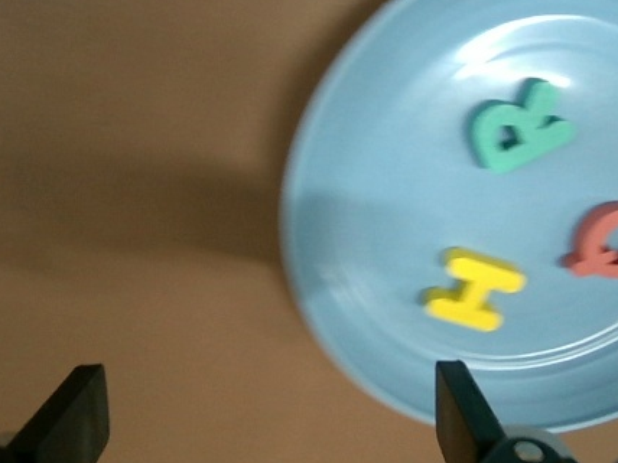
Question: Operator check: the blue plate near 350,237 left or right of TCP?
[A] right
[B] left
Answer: A

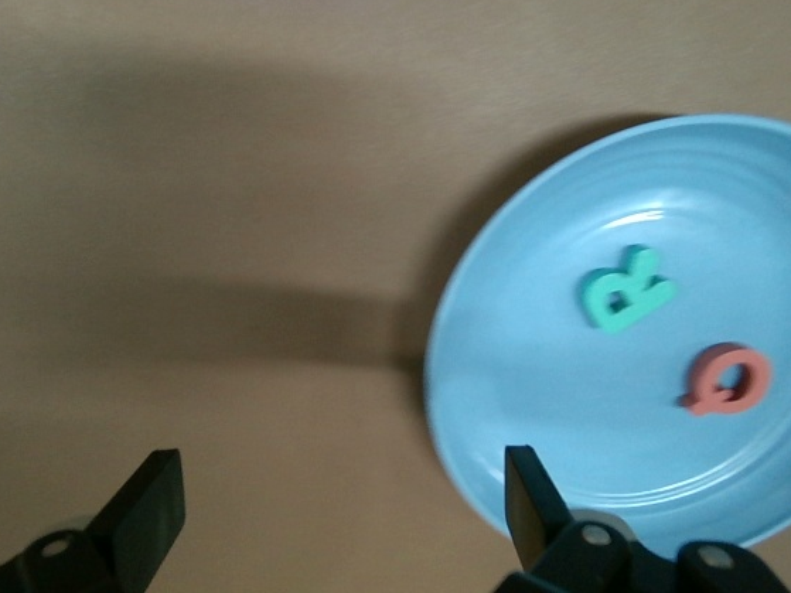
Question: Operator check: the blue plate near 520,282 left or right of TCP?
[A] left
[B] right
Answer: B

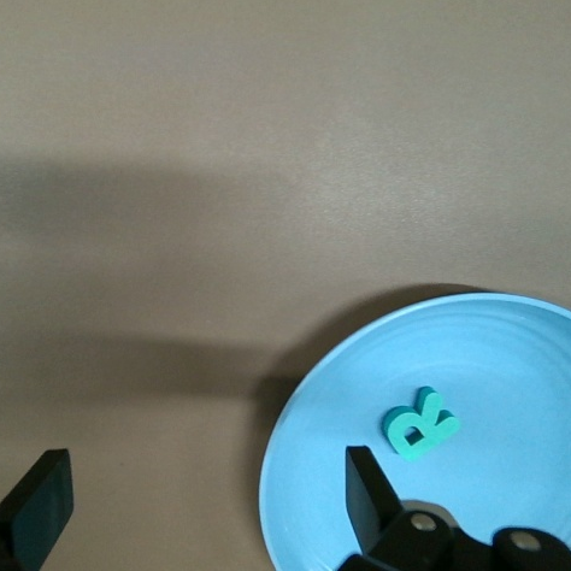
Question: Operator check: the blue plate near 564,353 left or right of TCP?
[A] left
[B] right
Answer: B

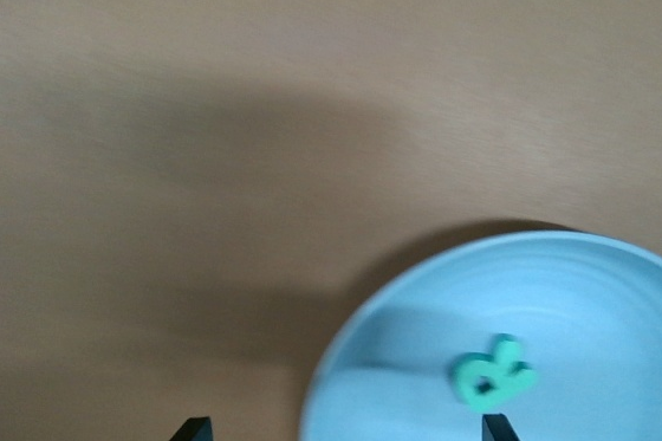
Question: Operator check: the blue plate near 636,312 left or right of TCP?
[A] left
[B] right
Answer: B

